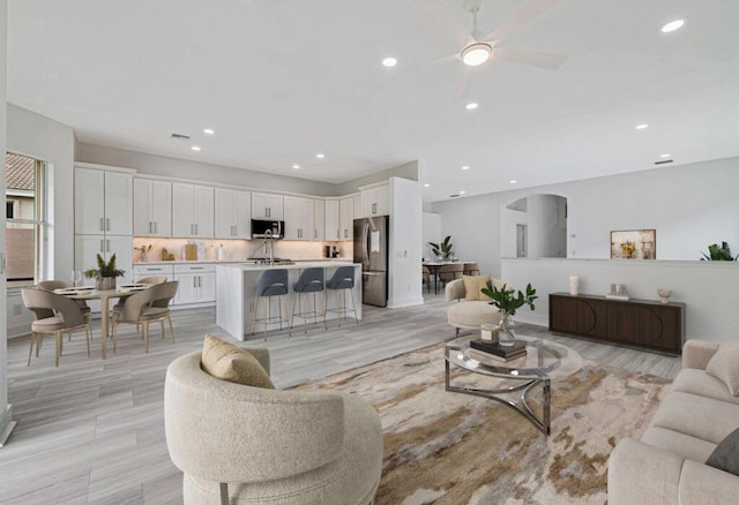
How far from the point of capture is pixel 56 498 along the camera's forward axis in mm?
1670

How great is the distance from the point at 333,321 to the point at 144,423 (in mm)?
3419

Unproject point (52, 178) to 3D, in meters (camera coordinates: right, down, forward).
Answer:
(-4.96, -1.17, 5.10)

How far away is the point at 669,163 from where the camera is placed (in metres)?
7.51

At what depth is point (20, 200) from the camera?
4.78 m

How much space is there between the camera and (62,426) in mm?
2354

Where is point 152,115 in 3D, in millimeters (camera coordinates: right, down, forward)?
(-3179, -2009, 4785)

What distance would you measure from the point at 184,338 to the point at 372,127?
4.20 meters

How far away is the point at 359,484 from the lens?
1.24 m

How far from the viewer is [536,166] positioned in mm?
7715

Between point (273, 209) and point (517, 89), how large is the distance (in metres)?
6.04

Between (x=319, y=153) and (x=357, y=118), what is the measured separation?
6.55 ft

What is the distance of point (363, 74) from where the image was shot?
3.59 meters

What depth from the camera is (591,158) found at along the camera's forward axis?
23.2ft

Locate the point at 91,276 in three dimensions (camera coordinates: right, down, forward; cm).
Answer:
(-336, 29, 395)

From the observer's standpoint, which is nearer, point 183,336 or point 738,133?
point 183,336

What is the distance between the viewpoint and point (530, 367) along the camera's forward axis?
227 cm

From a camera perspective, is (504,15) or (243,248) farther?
(243,248)

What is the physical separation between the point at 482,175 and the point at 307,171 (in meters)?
4.58

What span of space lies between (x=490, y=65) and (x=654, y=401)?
342 cm

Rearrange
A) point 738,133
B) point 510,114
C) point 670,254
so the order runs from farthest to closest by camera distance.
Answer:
1. point 670,254
2. point 738,133
3. point 510,114

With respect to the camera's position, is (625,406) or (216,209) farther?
(216,209)

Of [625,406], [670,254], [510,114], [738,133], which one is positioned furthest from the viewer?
[670,254]
